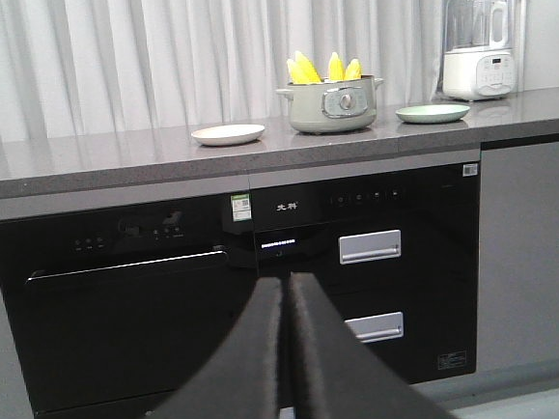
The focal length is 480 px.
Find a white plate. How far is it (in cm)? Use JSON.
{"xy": [217, 137], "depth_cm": 118.9}
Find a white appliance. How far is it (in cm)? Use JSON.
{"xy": [479, 62], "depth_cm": 156.8}
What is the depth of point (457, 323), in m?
1.325
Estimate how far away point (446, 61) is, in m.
1.690
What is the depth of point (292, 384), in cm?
11.1
